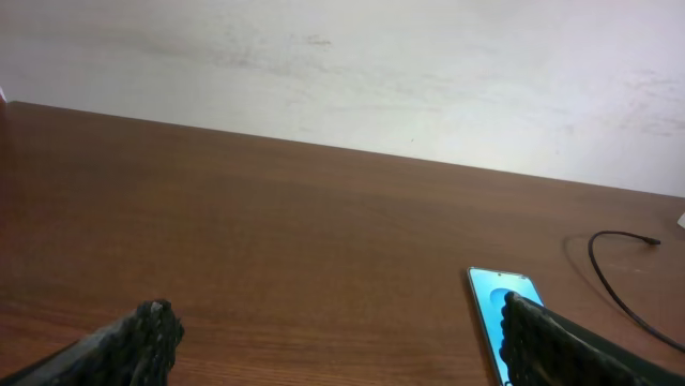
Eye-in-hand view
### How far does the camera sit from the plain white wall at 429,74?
0.553 meters.

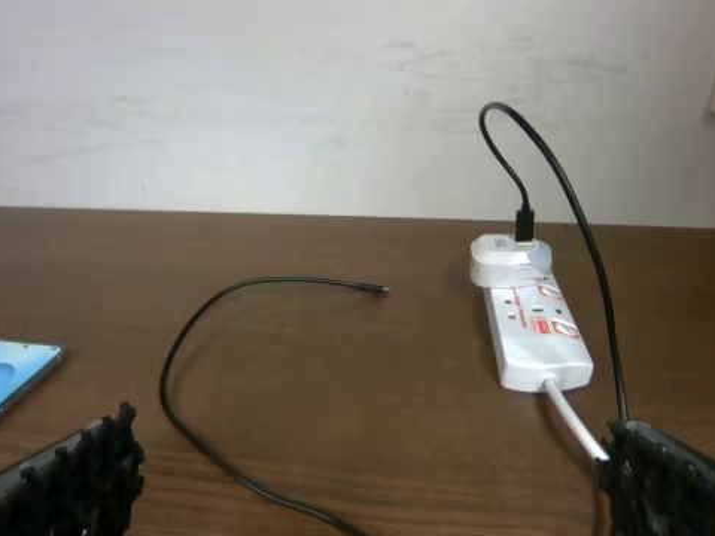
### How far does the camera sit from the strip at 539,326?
0.370 meters.

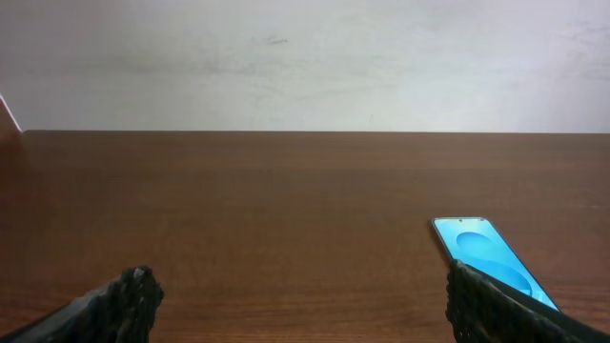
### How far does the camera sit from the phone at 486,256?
0.323 meters.

